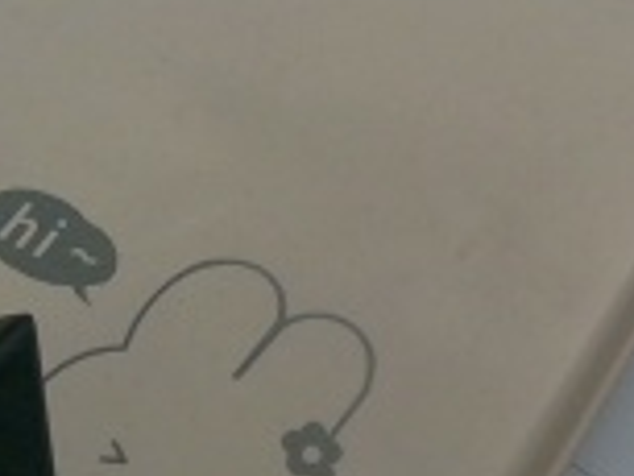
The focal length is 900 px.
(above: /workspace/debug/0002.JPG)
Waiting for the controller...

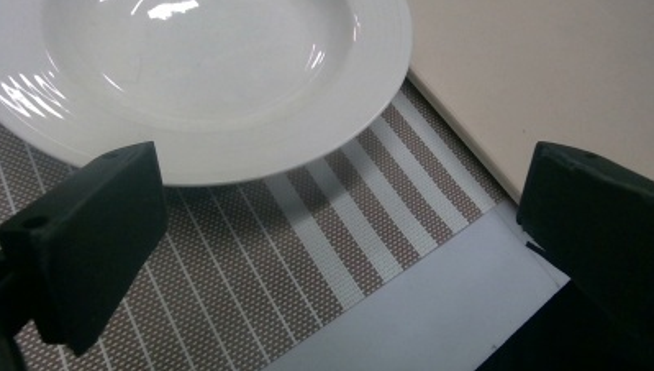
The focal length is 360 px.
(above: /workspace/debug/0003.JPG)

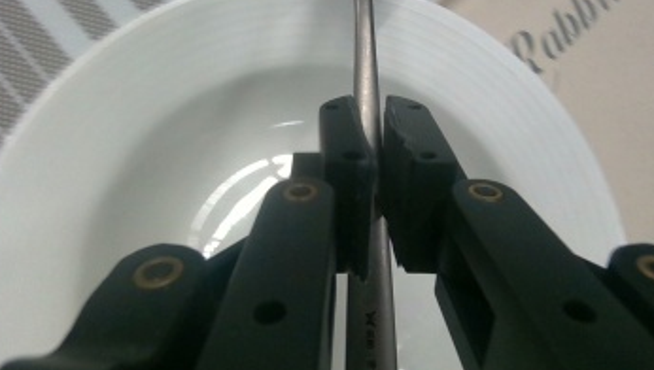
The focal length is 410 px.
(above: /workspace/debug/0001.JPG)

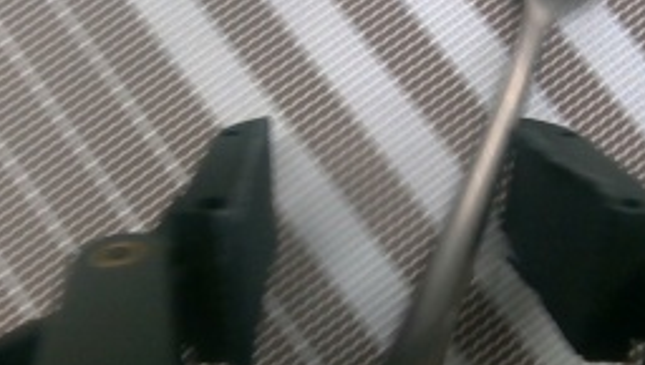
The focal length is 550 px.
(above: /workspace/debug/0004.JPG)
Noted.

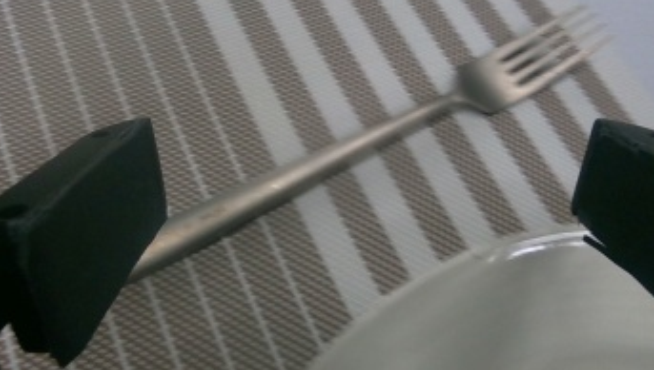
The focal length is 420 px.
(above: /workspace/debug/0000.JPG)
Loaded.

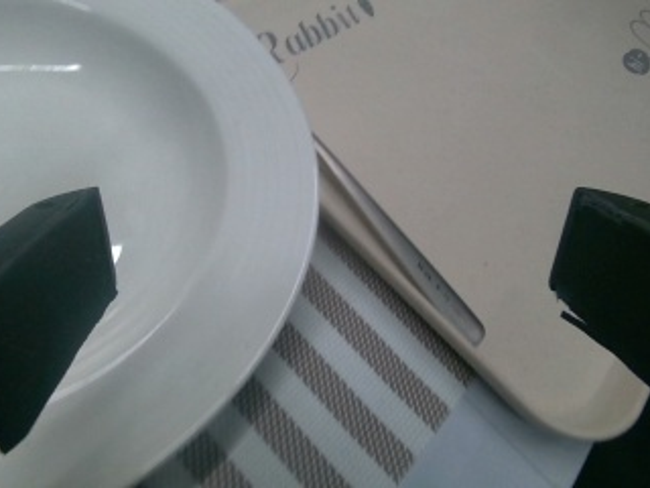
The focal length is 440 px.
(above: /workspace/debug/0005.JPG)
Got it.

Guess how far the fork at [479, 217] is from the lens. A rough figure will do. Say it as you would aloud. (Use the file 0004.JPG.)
Four inches.

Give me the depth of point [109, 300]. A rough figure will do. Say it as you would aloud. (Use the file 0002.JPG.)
Eight inches.

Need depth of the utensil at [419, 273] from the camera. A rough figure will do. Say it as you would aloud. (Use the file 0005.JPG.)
Seven inches.

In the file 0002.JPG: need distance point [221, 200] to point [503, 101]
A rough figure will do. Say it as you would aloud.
Three inches.

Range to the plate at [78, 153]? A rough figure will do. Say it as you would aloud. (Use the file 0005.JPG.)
Six inches.

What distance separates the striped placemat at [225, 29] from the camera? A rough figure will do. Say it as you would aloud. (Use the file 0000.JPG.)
Six inches.

